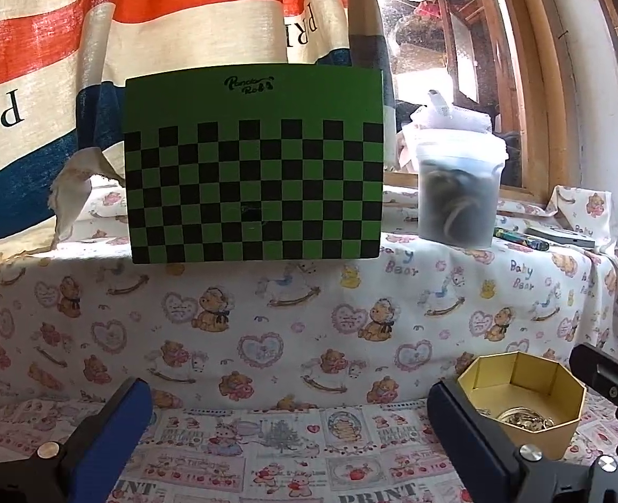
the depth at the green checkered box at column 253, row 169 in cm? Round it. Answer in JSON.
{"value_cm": 20}
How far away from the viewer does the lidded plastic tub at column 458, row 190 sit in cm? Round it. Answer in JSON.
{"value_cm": 26}
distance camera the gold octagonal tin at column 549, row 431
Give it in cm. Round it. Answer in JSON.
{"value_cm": 16}
